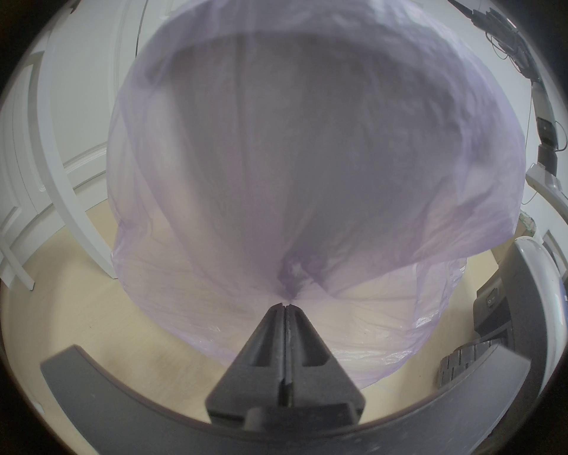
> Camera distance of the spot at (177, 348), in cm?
around 13.5 cm
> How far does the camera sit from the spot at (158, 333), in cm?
around 13.9 cm
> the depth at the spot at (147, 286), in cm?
around 16.5 cm
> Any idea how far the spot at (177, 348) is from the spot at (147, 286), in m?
around 0.096 m
